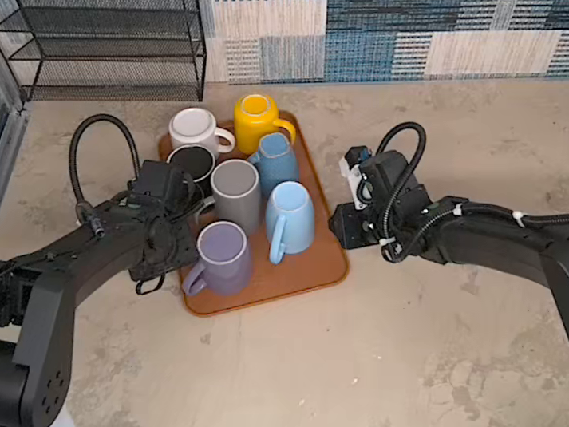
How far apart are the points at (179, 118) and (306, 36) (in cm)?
30.4
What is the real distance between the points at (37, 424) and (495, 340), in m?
0.666
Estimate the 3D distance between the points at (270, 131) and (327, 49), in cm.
25.8
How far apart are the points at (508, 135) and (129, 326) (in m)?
0.762
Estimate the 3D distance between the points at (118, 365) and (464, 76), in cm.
86.7
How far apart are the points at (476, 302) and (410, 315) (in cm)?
10.7
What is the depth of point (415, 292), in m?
0.951
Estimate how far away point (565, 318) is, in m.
0.543
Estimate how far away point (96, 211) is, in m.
0.696
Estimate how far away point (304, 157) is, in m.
1.111
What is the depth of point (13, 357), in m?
0.483
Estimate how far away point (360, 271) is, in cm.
96.7
